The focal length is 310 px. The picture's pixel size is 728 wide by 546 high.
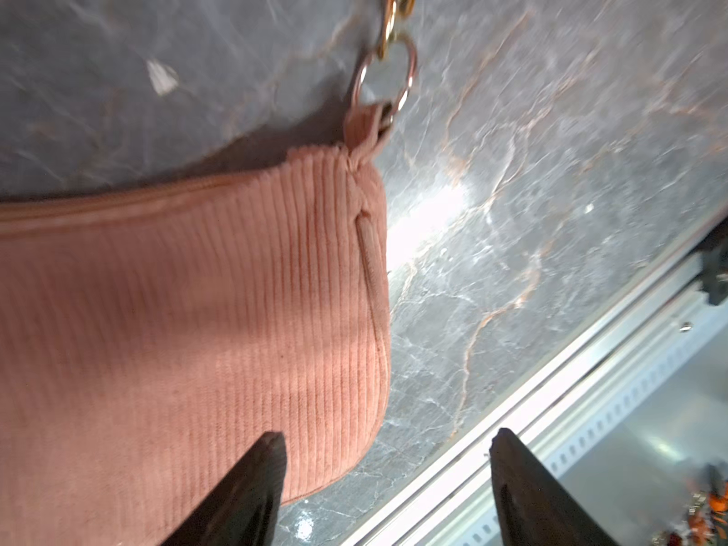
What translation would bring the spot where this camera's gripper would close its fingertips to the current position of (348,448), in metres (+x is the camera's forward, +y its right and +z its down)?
(0.059, -0.014, 0.032)

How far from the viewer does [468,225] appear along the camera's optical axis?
0.155 meters

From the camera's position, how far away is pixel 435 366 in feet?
0.593

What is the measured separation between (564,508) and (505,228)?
0.418 feet

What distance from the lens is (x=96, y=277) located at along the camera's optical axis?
10.7 cm

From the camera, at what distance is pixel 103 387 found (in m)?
0.113

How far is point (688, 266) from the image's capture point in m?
0.226

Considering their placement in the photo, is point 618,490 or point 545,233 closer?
point 545,233

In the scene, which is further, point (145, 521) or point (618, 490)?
point (618, 490)

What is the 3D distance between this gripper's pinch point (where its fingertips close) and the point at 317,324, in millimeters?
50

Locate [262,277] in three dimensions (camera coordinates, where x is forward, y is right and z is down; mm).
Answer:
(116, -37, 1)

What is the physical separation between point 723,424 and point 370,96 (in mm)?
568

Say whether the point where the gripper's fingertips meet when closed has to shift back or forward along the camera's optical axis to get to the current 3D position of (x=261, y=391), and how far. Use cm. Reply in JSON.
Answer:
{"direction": "forward", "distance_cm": 3.4}

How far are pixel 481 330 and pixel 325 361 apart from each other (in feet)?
0.332

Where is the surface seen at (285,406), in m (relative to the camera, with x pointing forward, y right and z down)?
(0.135, -0.033, 0.053)

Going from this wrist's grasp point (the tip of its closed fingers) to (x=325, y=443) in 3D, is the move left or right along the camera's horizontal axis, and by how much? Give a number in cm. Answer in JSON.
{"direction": "left", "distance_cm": 2.5}

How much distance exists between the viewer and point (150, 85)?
0.103 meters

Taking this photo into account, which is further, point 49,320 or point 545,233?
point 545,233

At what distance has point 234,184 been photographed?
108 millimetres

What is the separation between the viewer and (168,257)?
0.359 ft

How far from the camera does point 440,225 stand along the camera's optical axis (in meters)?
0.150

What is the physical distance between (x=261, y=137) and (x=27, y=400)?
0.366ft

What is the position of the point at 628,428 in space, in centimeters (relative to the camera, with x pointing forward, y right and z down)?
(28.0, 25.8, 14.1)

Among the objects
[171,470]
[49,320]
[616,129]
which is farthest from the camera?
[616,129]

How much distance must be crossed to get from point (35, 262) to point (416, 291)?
14.1 centimetres

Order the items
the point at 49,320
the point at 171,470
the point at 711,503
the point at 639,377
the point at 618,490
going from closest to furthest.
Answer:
1. the point at 49,320
2. the point at 171,470
3. the point at 639,377
4. the point at 618,490
5. the point at 711,503
